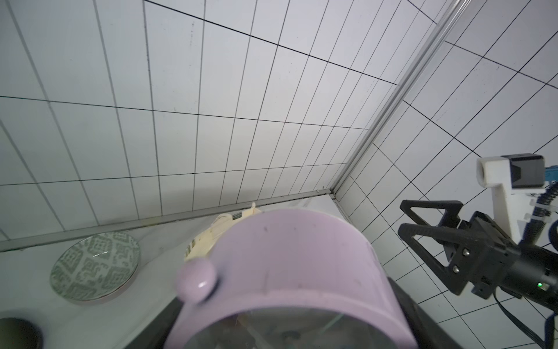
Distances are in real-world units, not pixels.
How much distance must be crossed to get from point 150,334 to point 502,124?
68.9 centimetres

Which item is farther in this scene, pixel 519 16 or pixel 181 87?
pixel 519 16

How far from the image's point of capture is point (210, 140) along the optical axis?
474 millimetres

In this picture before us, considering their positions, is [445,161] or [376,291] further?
[445,161]

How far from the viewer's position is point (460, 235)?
204mm

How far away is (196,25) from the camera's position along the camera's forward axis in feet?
1.041

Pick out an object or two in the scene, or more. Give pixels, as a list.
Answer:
- alarm clock [290,272]

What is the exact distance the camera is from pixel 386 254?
2.362 ft

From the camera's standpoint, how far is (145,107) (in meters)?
0.365

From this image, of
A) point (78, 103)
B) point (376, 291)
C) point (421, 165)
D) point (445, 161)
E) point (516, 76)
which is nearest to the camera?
point (376, 291)

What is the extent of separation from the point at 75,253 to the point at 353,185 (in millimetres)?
824

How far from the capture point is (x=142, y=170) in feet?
1.467

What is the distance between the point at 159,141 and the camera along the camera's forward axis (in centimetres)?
41.9

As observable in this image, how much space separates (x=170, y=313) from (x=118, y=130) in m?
0.431

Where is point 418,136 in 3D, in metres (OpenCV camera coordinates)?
(0.403, -0.113, 0.608)

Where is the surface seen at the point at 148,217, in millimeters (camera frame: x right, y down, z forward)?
(-387, 110, 541)

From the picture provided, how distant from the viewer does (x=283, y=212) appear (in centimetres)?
9.1

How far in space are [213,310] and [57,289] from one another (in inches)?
17.75
